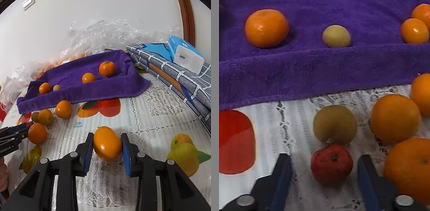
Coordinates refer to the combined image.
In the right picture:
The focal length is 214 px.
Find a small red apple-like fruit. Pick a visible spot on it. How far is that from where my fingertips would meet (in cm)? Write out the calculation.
Where the fingertips would meet: pixel (324, 161), depth ≈ 13.1 cm
Small red apple-like fruit: pixel (332, 164), depth ≈ 11.1 cm
Ahead = object depth - fingertip depth = 11.1 - 13.1 = -2.0 cm
Right of the fingertips ≈ 0.4 cm
Down from the fingertips ≈ -0.4 cm
Total distance = √(ahead² + right² + down²) = √((-2.0)² + 0.4² + (-0.4)²) = 2.1 cm
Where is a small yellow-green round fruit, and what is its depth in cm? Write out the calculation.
Pixel: (336, 35)
Edges: (322, 36), (350, 36)
Span in the image = 350 - 322 = 28 px
Real span ≈ 2.6 cm
Depth = focal length · real span / span in the image = 214 · 2.6 / 28 = 19.9 cm
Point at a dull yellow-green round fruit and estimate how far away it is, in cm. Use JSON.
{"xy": [335, 124], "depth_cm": 12.6}
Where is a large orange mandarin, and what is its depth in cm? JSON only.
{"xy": [266, 28], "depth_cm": 17.4}
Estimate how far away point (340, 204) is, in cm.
11.4
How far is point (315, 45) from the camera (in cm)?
19.9
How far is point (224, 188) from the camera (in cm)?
11.1
